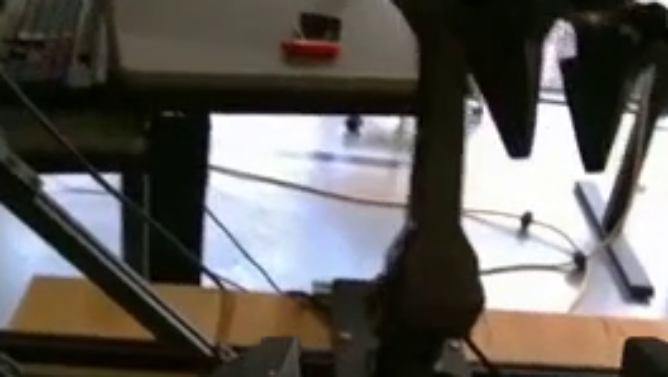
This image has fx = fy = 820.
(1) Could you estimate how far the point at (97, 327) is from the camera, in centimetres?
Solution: 76.9 cm.
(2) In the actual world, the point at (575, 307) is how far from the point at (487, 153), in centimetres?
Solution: 107.1 cm.
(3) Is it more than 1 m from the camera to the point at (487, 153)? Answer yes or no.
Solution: Yes.
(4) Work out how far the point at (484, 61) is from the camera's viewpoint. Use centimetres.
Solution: 39.4 cm.
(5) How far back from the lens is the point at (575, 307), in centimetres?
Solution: 242.7 cm.
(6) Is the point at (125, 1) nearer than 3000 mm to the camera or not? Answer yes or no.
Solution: Yes.
